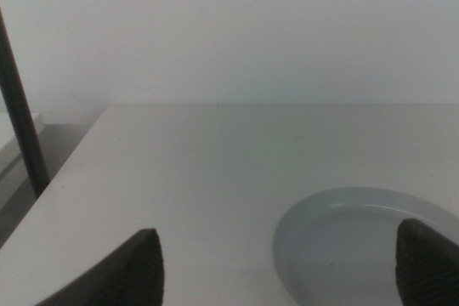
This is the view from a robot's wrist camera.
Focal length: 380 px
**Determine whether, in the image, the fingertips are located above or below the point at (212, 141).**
below

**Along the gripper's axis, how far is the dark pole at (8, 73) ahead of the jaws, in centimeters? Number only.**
26.4

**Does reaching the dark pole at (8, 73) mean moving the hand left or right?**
left

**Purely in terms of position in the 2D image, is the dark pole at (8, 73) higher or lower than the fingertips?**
higher

